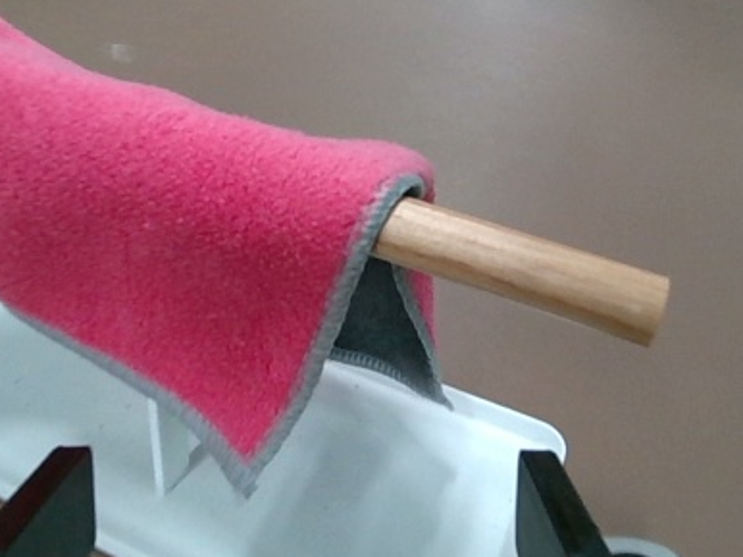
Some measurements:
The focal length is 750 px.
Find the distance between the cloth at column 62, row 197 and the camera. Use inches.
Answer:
7.1 inches
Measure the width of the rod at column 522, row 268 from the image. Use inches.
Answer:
0.6 inches
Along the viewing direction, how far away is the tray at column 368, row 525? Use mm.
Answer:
239 millimetres
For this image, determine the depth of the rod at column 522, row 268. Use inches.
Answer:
6.0 inches
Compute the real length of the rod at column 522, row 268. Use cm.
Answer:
5.8 centimetres
